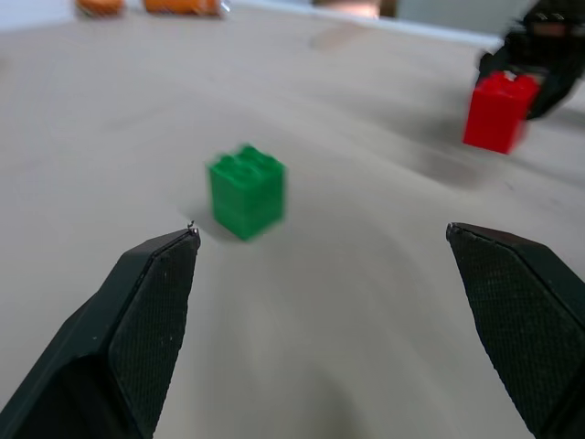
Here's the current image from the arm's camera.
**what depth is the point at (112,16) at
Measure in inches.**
I'd estimate 24.8 in.

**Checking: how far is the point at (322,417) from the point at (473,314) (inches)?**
2.8 in or so.

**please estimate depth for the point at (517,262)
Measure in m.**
The depth is 0.072 m.

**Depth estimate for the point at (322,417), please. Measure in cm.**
Roughly 13.0 cm.

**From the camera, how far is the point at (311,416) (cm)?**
The point at (311,416) sits about 13.0 cm away.

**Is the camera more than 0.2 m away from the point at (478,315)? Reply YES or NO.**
NO.

